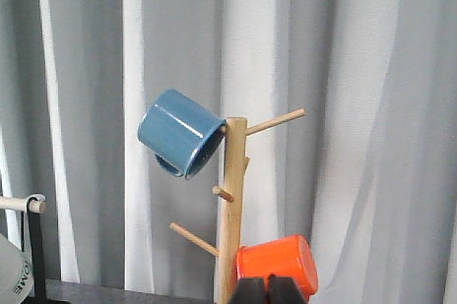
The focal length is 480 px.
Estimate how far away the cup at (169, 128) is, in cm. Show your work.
True size ≈ 7.9 cm
Opposite edges: (145, 113), (211, 155)
Size in pixels = sqrt((211 - 145)^2 + (155 - 113)^2) = 78 px
Distance from the camera = focal length * true size / size in pixels = 480 * 7.9 / 78 = 48.6 cm
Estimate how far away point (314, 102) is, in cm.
61.6
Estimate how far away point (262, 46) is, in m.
0.592
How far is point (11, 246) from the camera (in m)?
0.535
